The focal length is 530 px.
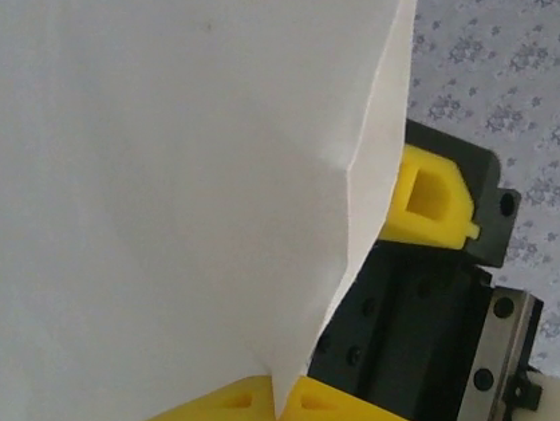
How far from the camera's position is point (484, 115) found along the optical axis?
2.478 ft

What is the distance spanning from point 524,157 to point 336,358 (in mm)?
651

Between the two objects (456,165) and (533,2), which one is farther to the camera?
(533,2)

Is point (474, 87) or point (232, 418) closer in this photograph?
point (232, 418)

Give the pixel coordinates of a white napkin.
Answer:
[125, 180]

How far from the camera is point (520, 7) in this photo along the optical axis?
716 millimetres

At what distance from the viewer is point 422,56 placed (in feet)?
2.633

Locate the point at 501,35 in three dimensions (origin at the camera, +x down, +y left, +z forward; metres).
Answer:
(-0.243, -0.308, 0.734)

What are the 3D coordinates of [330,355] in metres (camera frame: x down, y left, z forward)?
(0.048, -0.016, 0.174)

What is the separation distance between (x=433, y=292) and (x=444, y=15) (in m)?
0.722

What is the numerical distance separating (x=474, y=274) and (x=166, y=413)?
0.112m

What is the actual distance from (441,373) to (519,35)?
692mm

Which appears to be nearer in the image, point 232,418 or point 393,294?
point 232,418

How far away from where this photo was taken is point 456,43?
0.771 m

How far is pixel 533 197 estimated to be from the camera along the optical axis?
2.376ft

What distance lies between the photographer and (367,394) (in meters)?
0.164

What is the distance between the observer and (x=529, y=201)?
0.728m

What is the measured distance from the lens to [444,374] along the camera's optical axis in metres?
0.156
